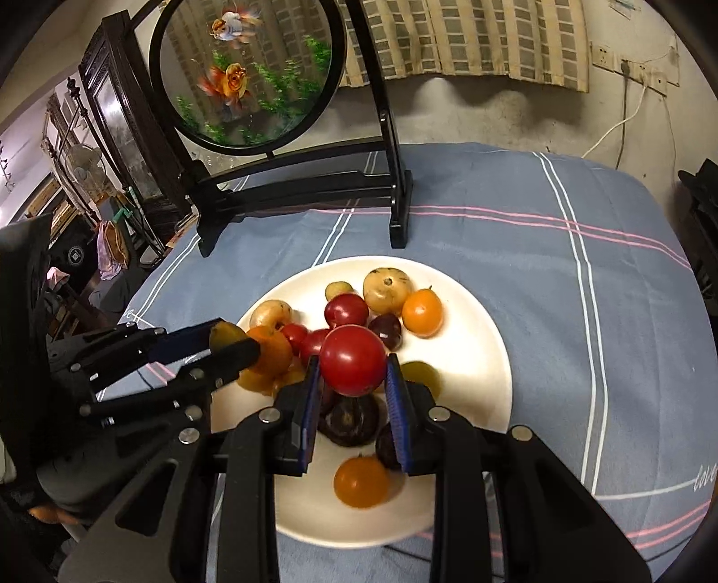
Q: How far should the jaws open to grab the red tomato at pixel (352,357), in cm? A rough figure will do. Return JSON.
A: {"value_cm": 3}
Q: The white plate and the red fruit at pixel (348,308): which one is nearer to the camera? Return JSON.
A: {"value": "white plate"}
